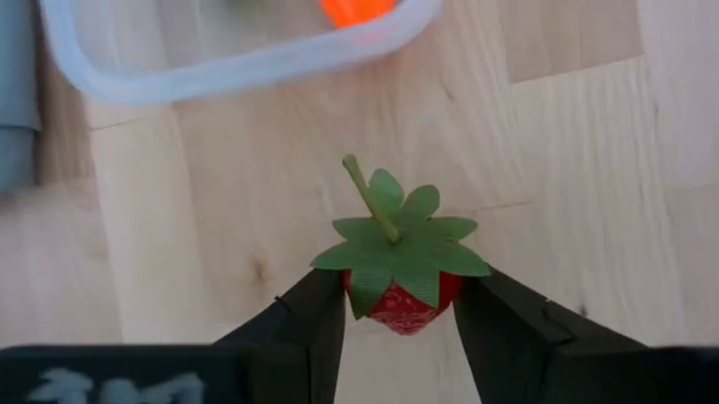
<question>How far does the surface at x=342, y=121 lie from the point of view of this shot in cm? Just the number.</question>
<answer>15.7</answer>
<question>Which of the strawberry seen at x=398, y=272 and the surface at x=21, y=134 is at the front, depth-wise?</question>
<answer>strawberry seen at x=398, y=272</answer>
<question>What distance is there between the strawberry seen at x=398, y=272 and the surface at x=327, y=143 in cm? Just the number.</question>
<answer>8.4</answer>
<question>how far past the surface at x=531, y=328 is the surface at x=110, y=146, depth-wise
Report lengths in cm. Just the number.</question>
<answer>11.3</answer>
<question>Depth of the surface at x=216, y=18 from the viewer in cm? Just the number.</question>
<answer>16.5</answer>
